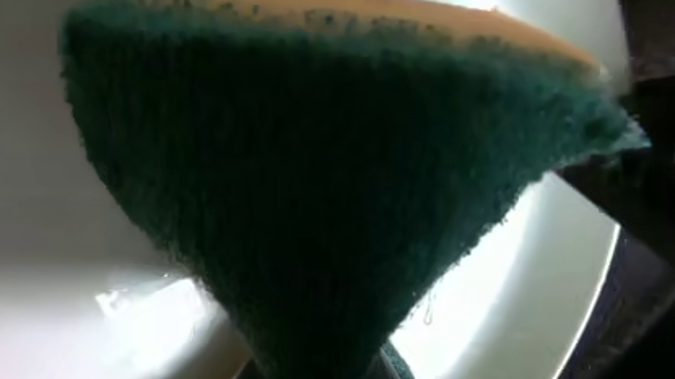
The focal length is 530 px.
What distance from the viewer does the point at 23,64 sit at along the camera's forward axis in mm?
85

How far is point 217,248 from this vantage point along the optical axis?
0.067 m

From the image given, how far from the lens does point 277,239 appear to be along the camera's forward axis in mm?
66

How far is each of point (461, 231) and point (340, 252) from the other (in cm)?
1.6

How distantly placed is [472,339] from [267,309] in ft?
0.357

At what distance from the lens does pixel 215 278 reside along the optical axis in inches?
2.69

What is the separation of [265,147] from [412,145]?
0.017 metres

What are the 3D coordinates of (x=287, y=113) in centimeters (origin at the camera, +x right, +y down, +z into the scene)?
(-0.6, -0.9, 6.0)

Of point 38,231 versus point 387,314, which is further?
point 38,231

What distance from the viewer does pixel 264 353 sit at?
0.233ft

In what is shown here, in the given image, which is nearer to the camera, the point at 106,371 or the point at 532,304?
the point at 106,371

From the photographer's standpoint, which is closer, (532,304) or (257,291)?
(257,291)

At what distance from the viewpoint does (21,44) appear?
0.083 metres

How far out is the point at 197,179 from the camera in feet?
0.210

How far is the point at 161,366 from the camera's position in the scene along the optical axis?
0.121m

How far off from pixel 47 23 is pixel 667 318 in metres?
0.212

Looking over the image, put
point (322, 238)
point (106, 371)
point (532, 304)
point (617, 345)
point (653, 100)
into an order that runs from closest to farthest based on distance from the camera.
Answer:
point (322, 238) → point (653, 100) → point (106, 371) → point (532, 304) → point (617, 345)

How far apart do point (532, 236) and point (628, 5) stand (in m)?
0.064

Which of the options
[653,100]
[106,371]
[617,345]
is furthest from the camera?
[617,345]

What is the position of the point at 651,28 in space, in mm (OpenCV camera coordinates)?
(80, -41, 135)

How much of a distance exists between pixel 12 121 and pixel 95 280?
0.120ft

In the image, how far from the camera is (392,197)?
0.065 m

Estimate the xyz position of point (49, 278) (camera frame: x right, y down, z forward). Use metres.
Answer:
(-0.058, 0.018, 0.104)
